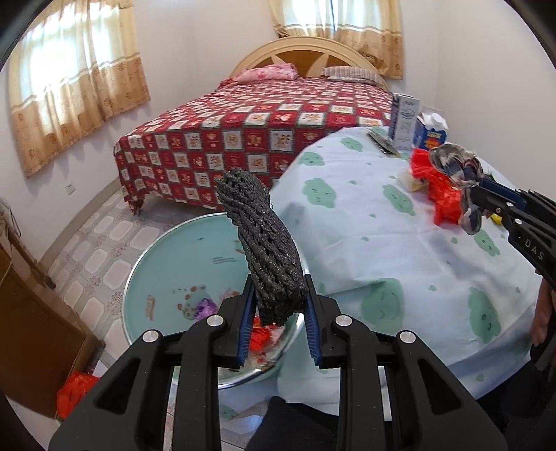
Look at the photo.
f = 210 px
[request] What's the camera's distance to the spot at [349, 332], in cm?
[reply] 6.8 centimetres.
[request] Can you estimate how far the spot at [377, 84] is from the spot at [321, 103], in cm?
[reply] 153.6 centimetres.
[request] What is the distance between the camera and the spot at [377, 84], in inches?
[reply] 63.7 inches.
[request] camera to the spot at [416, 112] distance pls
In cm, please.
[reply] 34.9 centimetres.
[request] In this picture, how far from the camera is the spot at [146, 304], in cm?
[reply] 23.2 centimetres.
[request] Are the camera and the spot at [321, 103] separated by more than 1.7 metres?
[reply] No.
